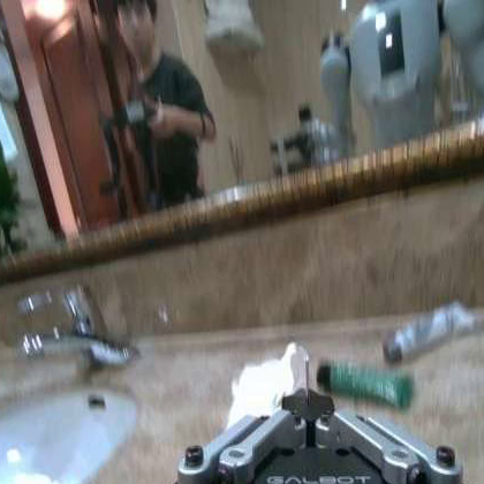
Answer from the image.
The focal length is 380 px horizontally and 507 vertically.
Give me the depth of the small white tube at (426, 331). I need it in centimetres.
Somewhere near 44.3 centimetres.
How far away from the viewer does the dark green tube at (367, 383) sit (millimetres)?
The depth is 389 millimetres.
